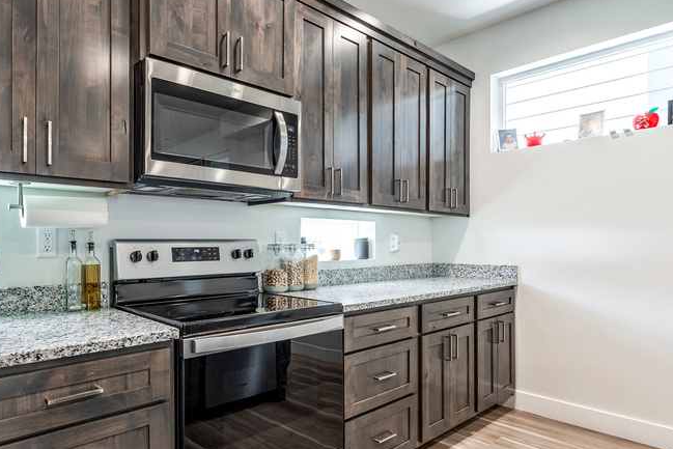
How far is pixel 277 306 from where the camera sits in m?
1.88

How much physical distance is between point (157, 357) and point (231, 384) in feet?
0.99

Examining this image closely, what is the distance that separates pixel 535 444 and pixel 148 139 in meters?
2.74

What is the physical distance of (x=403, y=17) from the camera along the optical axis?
3.37 m

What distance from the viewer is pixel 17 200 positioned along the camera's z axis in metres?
1.56

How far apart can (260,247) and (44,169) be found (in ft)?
4.20

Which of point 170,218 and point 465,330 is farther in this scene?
point 465,330

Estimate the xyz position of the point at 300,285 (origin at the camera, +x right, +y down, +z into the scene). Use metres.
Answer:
(-0.22, 0.34, 2.55)

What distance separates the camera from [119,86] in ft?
5.11

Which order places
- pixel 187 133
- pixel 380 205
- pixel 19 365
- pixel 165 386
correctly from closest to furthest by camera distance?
pixel 19 365 < pixel 165 386 < pixel 187 133 < pixel 380 205

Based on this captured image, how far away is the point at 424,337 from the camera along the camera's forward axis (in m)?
2.54

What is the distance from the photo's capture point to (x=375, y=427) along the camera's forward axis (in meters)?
2.22

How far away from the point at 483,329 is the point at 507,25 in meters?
2.21

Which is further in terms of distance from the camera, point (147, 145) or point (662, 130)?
point (662, 130)

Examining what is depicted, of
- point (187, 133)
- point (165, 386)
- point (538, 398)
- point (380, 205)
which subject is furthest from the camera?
point (538, 398)

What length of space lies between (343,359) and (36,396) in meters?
1.24

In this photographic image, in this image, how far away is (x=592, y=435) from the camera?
309 cm

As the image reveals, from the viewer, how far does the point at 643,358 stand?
119 inches

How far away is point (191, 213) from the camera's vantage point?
2.15 m

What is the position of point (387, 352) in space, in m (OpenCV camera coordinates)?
(0.23, 0.62, 2.28)

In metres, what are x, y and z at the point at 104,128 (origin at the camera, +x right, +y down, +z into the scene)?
(-0.83, -0.35, 1.52)

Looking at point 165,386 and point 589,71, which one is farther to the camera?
point 589,71

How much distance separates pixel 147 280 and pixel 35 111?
834mm
